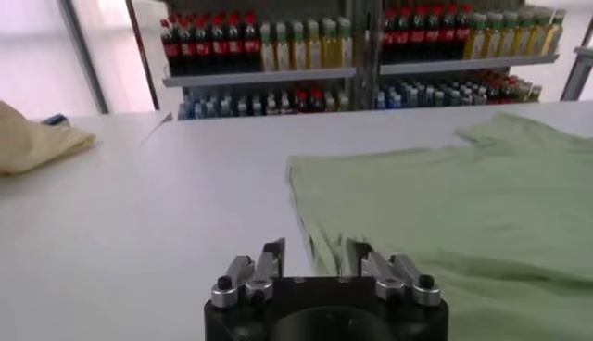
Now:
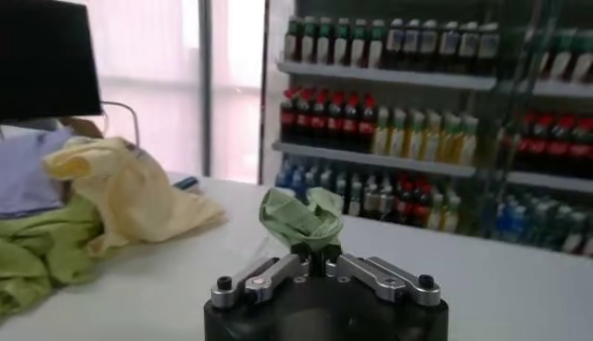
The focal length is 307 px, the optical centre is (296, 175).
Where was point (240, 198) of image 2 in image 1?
[114, 126]
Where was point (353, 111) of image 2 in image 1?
[235, 31]
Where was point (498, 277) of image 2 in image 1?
[329, 135]
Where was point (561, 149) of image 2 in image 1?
[420, 37]
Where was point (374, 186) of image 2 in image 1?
[273, 103]
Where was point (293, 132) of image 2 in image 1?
[180, 63]
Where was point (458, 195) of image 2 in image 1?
[346, 96]
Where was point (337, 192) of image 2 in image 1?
[240, 116]
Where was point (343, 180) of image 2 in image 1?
[243, 103]
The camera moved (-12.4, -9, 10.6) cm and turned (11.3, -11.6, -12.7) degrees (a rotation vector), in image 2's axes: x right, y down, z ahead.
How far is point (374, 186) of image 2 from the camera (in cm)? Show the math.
Same point in image 1: (273, 103)
Lens distortion: small
With the camera's turn undone = (273, 103) rotated by (-11.3, 11.6, 12.7) degrees = (344, 168)
Shift in x = 344 − 374 = -30 px
Pixels from centre = 344 − 296 = 48 px
Depth = (focal length × move right − pixels from centre × move ahead) ÷ shift = (307 × (-12.4) − 48 × 10.6) ÷ (-30) = (-3806.8 − 508.8) ÷ (-30) = -4315.6 ÷ (-30) = 143.9 cm
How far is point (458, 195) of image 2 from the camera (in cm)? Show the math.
Same point in image 1: (346, 96)
Lens distortion: small
With the camera's turn undone = (346, 96) rotated by (-11.3, 11.6, 12.7) degrees = (421, 175)
Shift in x = 421 − 458 = -37 px
Pixels from centre = 421 − 296 = 125 px
Depth = (focal length × move right − pixels from centre × move ahead) ÷ shift = (307 × (-12.4) − 125 × 10.6) ÷ (-37) = (-3806.8 − 1325) ÷ (-37) = -5131.8 ÷ (-37) = 138.7 cm
